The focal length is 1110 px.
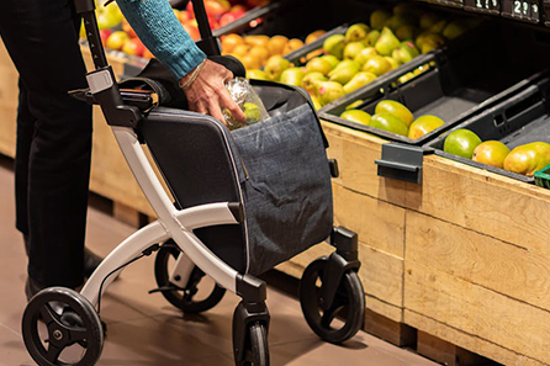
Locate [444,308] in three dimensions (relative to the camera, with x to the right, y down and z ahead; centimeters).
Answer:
(47, 35, 312)

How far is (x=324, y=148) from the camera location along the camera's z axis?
9.64 feet

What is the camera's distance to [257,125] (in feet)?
9.00

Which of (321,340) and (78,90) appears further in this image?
(321,340)

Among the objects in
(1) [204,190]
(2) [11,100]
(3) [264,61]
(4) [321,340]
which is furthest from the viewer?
(2) [11,100]

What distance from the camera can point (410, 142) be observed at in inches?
124

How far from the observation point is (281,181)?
9.04 feet

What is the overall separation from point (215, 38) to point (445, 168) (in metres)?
0.76

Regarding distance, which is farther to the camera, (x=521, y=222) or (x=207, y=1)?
(x=207, y=1)

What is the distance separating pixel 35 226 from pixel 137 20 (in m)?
0.81

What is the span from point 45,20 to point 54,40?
2.4 inches

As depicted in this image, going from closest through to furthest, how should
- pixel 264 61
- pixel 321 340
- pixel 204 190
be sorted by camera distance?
1. pixel 204 190
2. pixel 321 340
3. pixel 264 61

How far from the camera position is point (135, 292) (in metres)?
3.66

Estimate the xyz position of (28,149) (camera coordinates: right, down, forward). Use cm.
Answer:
(-78, -11, 352)

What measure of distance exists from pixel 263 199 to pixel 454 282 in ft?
2.24

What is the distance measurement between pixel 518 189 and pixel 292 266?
96 centimetres

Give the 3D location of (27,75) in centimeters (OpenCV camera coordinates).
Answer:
(-69, -30, 307)

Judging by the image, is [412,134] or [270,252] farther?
[412,134]

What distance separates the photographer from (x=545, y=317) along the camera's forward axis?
284cm

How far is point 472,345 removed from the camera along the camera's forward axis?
3055mm

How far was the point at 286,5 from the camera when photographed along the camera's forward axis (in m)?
4.44

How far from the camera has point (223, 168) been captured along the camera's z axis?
2.66 metres

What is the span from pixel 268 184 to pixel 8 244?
168 cm
